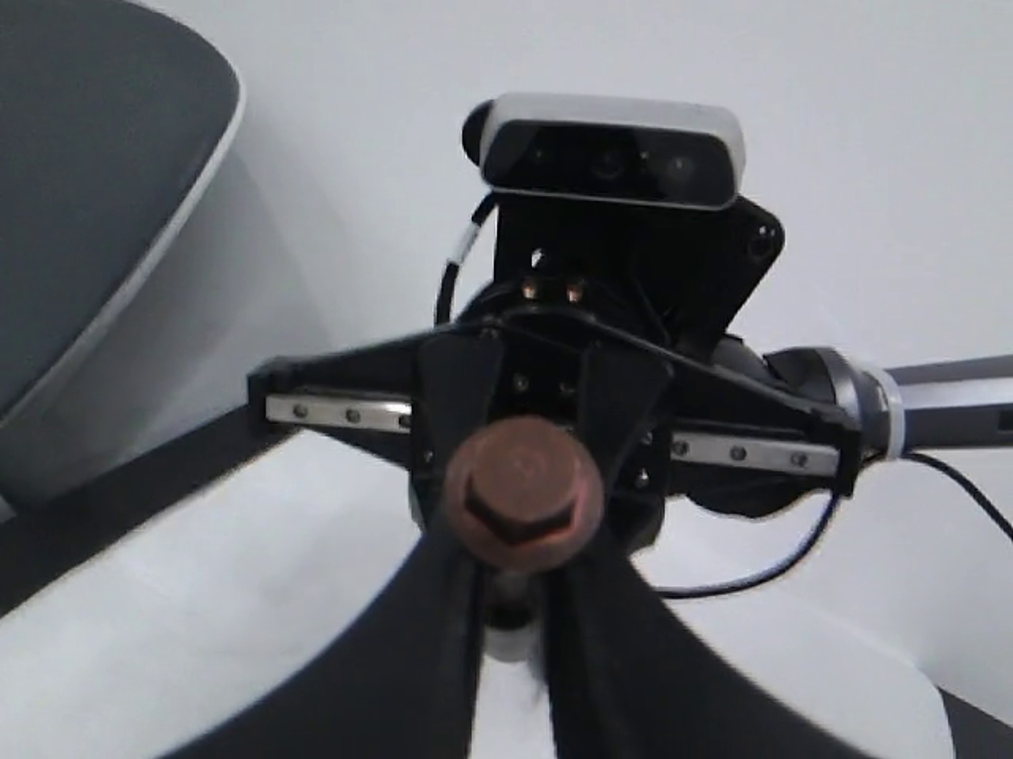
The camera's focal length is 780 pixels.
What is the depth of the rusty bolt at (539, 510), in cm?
9.3
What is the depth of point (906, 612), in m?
0.675
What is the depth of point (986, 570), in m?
0.644
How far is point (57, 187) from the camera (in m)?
0.555
